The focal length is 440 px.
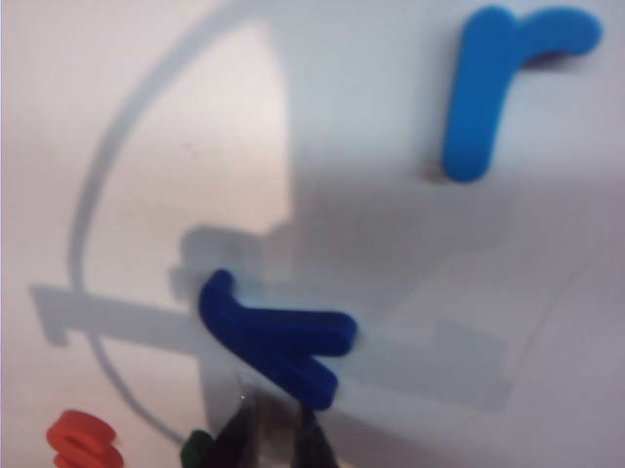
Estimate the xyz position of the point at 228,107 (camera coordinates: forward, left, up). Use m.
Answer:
(0.073, 0.015, 0.021)

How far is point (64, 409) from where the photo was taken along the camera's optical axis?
0.119m

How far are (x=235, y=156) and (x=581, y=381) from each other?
0.074 m

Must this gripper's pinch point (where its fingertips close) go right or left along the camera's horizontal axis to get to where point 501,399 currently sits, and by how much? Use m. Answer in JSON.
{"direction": "right", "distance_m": 0.044}

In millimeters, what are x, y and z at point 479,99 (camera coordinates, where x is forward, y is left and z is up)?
(61, -22, 18)

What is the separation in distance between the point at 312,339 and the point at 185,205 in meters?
0.036

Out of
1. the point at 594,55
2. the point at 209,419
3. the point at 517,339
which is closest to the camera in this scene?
the point at 594,55

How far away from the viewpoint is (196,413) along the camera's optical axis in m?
0.108

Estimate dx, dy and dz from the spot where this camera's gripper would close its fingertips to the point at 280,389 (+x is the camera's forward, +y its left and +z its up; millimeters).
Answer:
(1, -1, 3)

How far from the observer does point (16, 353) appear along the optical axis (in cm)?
11.4

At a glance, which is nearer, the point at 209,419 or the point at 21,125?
the point at 21,125

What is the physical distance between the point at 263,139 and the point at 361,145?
0.054 feet

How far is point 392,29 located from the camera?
63mm

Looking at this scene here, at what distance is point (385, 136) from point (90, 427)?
110 millimetres

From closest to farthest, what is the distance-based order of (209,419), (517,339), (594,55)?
1. (594,55)
2. (517,339)
3. (209,419)

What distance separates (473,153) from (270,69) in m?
0.033

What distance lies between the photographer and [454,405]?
0.090 m

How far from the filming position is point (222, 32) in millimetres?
68

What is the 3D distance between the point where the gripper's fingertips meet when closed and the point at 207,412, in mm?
22

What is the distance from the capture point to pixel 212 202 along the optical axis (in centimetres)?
8.2

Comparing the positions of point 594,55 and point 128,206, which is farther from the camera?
point 128,206

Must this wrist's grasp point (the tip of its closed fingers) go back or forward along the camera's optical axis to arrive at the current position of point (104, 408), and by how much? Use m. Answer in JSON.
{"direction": "forward", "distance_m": 0.019}

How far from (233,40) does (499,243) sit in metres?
0.053

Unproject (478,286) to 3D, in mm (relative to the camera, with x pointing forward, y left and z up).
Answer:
(77, -28, -9)

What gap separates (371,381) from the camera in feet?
0.302

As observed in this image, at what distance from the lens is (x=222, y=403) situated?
0.343ft
